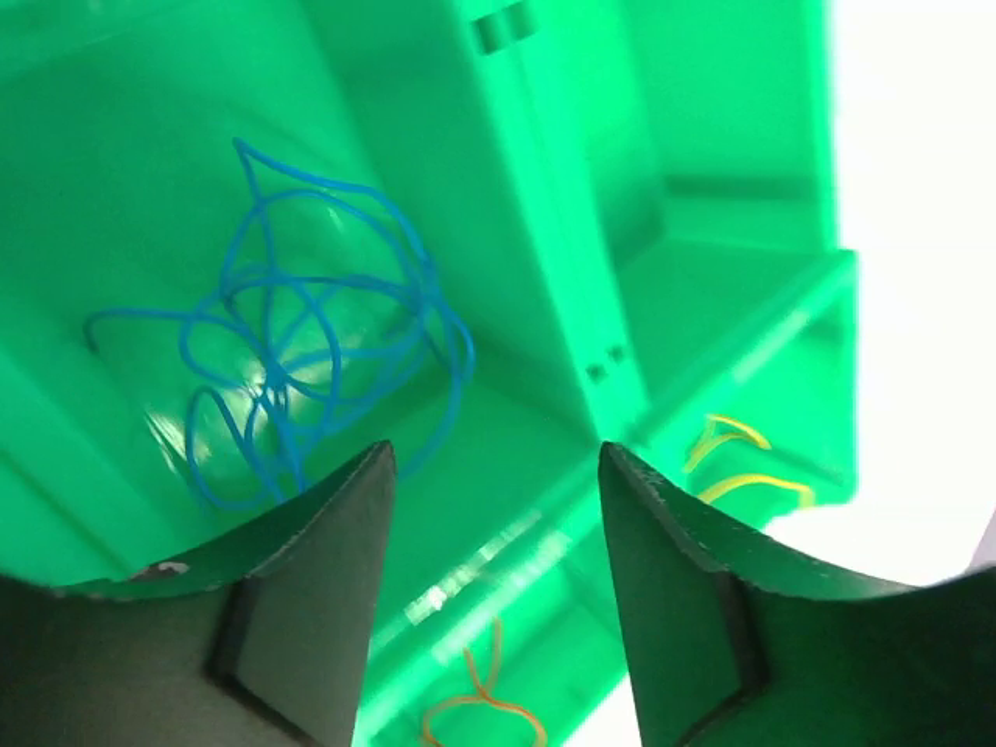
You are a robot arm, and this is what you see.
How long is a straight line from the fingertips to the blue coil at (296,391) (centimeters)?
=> 8.7 cm
